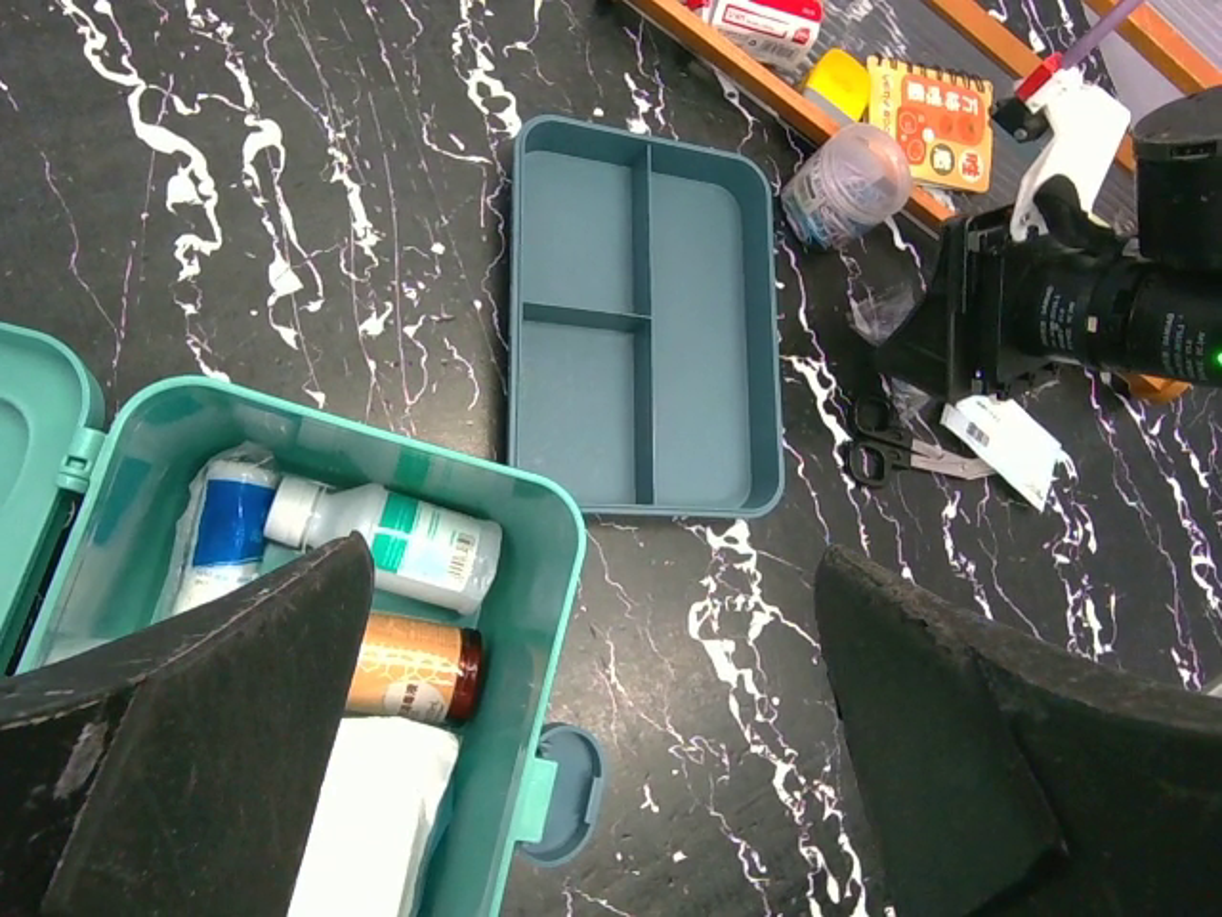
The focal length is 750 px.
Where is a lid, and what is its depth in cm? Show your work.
Location: (566, 746)
Opposite edges: (553, 865), (578, 728)
Size in the image = sqrt((578 - 553)**2 + (865 - 728)**2) = 139 px
Physical size ~ 4.8 cm
Depth = focal length * physical size / size in the image = 750 * 4.8 / 139 = 25.9 cm
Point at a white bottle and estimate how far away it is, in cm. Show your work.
Location: (434, 554)
Opposite edges: (274, 503), (494, 574)
Size in the image = sqrt((494 - 274)**2 + (574 - 503)**2) = 231 px
Physical size ~ 9.9 cm
Depth = focal length * physical size / size in the image = 750 * 9.9 / 231 = 32.1 cm
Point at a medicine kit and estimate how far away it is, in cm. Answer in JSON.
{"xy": [90, 497], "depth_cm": 21.9}
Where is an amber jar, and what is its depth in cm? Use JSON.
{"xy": [417, 667], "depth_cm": 31.9}
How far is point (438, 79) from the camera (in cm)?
41.3
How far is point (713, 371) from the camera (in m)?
0.442
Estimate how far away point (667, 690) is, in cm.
40.4
